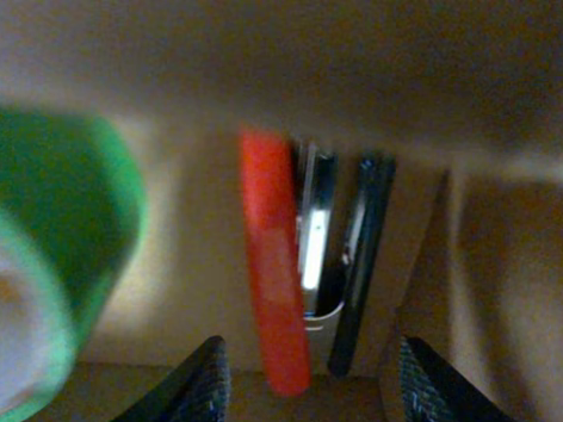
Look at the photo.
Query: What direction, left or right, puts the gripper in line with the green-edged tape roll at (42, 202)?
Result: left
